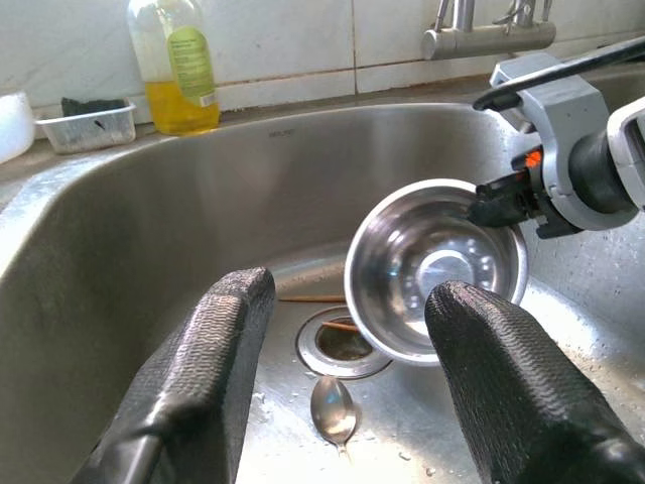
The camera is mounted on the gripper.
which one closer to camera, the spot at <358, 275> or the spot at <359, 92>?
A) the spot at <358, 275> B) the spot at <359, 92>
A
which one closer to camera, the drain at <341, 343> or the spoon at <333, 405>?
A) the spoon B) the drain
A
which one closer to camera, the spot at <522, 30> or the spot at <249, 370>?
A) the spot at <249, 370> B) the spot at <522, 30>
A
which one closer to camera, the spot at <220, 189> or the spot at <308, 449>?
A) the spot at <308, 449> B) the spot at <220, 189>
A
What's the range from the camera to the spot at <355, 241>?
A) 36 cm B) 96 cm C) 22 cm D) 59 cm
A
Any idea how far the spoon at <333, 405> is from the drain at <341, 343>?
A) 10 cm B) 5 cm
A
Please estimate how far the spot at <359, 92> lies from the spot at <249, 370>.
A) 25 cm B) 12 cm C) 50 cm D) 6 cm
C
